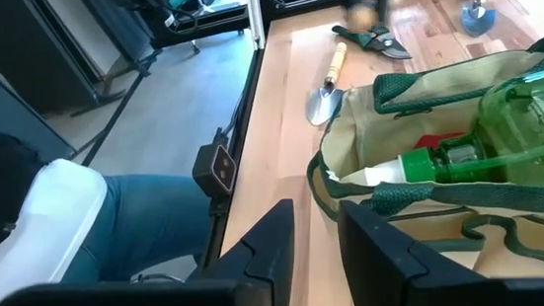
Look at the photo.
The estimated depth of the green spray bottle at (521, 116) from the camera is 15.4 cm.
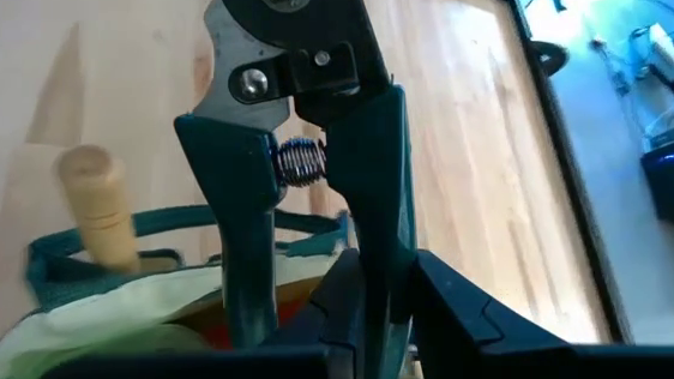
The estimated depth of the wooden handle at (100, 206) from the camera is 12.6 cm.
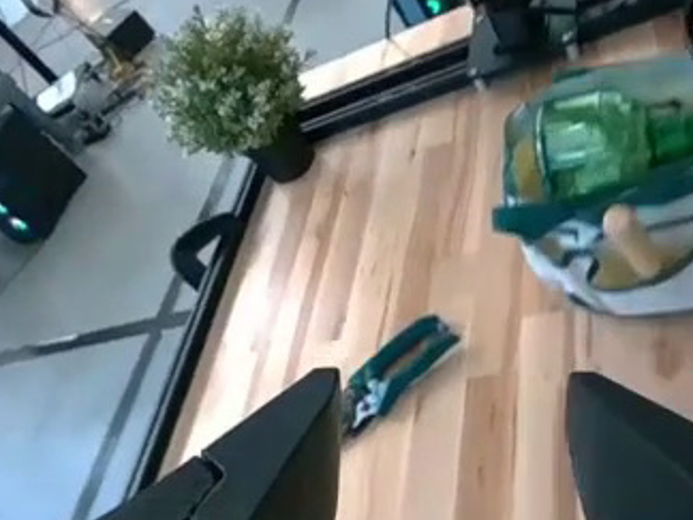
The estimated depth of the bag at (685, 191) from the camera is 38.2 cm.
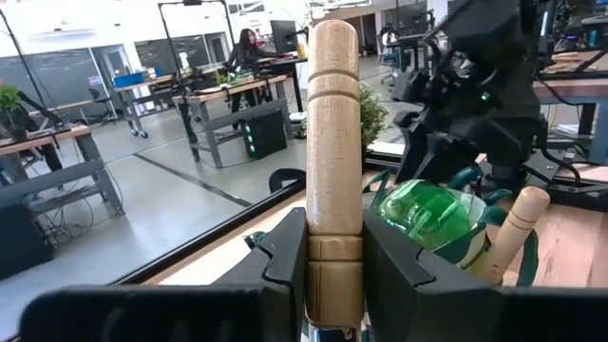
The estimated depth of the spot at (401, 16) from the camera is 466.5 cm.
